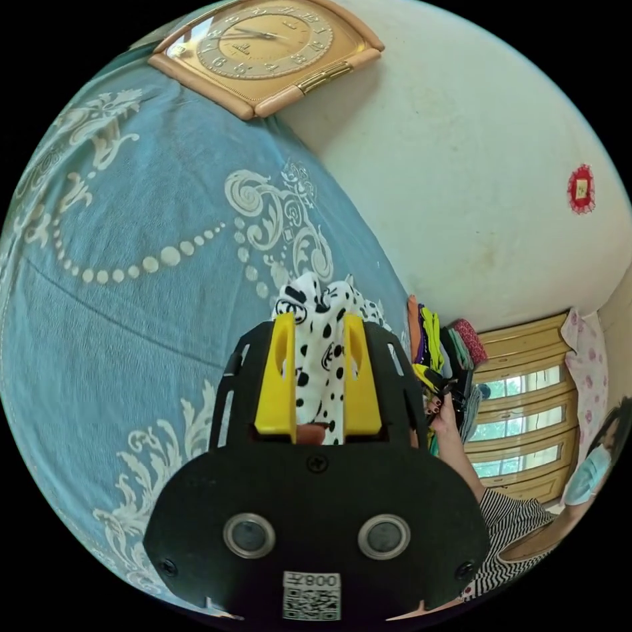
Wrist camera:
Query: the camera and the surface at (197, 288) more than 9.5 centimeters apart?
Result: yes
Query: I'd like the distance from the camera to the surface at (342, 227).
Result: around 45.6 centimeters
Query: Estimate the depth separation of the surface at (425, 259) relative to the surface at (185, 295).
Result: around 62.2 centimeters
